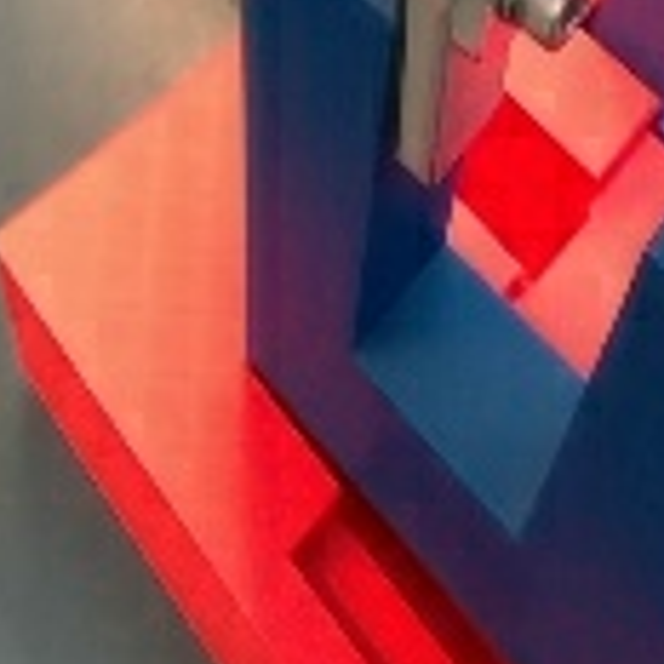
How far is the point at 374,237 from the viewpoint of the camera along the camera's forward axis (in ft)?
0.511

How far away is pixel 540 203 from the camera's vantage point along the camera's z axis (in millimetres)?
268

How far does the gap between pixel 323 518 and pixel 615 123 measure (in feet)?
0.410

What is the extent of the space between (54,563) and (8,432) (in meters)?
0.034

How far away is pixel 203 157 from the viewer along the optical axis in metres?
0.235

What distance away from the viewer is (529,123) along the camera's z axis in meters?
0.255

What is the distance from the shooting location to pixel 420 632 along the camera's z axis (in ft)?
0.665

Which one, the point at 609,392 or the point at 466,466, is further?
the point at 466,466

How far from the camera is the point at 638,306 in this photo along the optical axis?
11.3cm

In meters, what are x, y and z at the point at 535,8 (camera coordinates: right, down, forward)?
(0.025, -0.030, 0.109)

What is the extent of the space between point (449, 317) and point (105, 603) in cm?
11.7

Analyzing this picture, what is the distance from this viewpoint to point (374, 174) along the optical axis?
0.143 metres

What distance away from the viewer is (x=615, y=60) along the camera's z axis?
26.6 centimetres

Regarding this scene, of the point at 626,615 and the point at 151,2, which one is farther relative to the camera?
the point at 151,2

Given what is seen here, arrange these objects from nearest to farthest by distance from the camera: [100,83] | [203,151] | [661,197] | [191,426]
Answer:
[191,426]
[203,151]
[661,197]
[100,83]

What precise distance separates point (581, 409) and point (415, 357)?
4.9 centimetres

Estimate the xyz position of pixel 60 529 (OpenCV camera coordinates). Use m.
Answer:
(-0.074, 0.040, 0.247)

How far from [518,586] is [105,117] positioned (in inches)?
7.79

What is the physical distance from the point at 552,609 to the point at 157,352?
0.099 metres

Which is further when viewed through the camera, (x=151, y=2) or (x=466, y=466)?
(x=151, y=2)

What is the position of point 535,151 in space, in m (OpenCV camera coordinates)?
(0.059, -0.040, 0.259)

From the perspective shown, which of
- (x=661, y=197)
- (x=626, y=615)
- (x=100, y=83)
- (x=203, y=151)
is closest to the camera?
(x=626, y=615)

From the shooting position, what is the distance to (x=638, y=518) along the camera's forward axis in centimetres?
13.3
